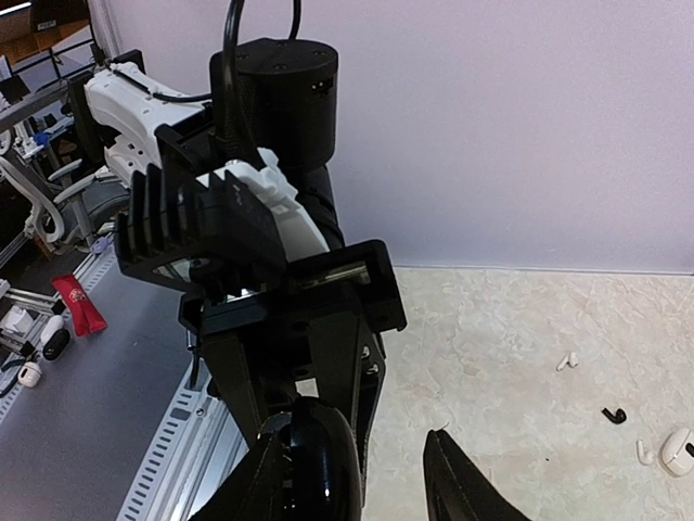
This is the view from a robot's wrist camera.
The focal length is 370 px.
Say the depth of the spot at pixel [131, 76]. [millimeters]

301 mm

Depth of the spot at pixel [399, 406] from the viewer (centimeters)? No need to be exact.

39 cm

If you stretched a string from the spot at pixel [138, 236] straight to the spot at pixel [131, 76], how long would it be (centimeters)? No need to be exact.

33 cm

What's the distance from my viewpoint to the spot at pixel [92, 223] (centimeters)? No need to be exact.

165 cm

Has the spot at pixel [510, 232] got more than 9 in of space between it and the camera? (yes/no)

yes

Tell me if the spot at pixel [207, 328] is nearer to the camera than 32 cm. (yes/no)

yes

